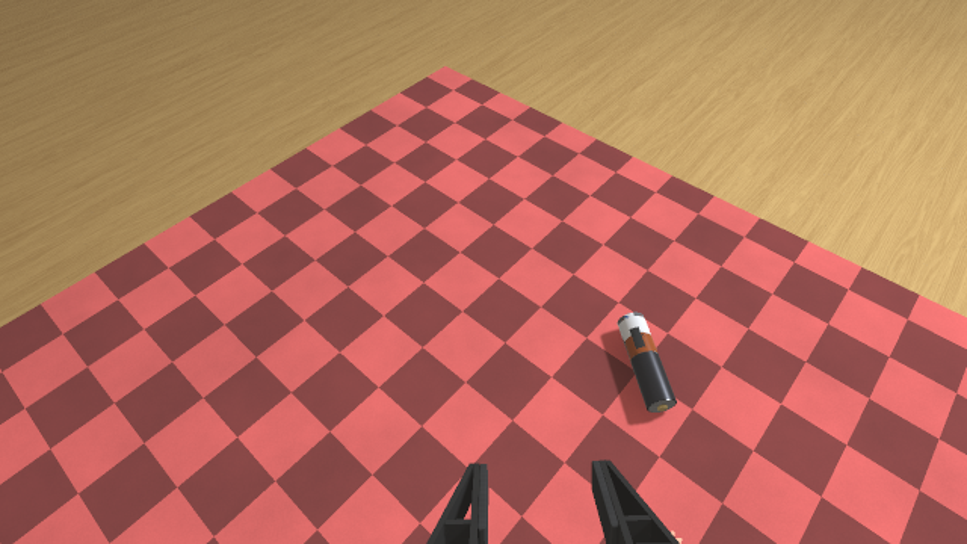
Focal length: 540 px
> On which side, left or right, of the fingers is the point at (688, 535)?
right
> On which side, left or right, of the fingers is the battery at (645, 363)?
right
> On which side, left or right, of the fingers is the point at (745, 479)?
right
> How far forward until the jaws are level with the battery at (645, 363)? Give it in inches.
4.0
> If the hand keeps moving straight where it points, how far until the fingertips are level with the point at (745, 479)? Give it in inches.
2.7
